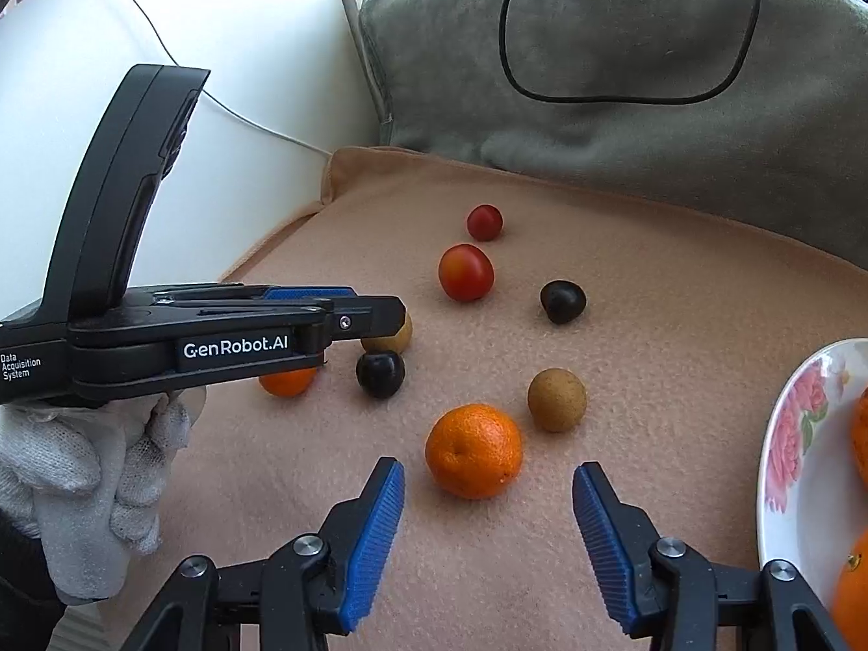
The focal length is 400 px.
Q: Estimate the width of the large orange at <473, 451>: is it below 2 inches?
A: Yep.
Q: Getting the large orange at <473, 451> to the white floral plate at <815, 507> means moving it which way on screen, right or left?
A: right
